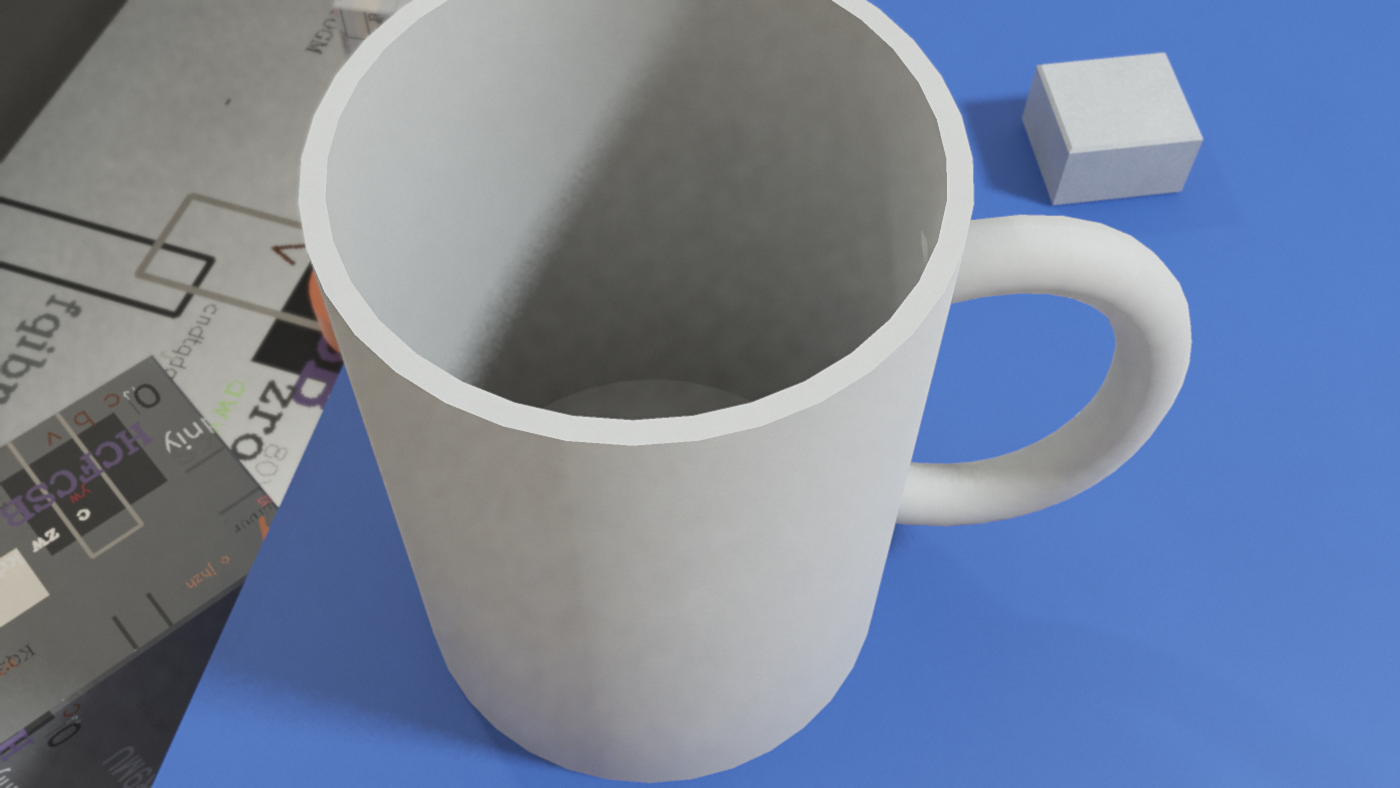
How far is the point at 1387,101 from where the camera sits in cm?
32.0

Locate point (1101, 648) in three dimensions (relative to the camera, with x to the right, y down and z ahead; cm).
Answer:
(6.7, 4.2, 25.1)

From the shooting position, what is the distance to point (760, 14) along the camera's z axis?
196 mm

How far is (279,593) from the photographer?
10.03 inches

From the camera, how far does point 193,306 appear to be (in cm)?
59.3

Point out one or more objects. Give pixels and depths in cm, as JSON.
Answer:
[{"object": "block", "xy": [1110, 128], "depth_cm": 29.2}]

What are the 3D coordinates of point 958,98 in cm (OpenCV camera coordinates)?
(5.5, -6.3, 31.9)

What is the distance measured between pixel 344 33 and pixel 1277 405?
17.08 inches

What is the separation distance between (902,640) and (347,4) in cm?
42.7

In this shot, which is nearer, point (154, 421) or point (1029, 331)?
point (1029, 331)

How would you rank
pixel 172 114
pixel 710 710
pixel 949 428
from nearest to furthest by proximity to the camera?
1. pixel 710 710
2. pixel 949 428
3. pixel 172 114

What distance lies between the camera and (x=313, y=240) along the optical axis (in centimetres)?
16.5

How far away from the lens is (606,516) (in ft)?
0.54

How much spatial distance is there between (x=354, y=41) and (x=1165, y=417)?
0.42 metres

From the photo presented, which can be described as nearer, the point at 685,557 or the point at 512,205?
the point at 685,557

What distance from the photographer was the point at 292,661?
24.8cm

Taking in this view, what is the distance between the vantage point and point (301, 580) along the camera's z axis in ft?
0.84

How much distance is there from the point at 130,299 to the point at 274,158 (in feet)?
0.29
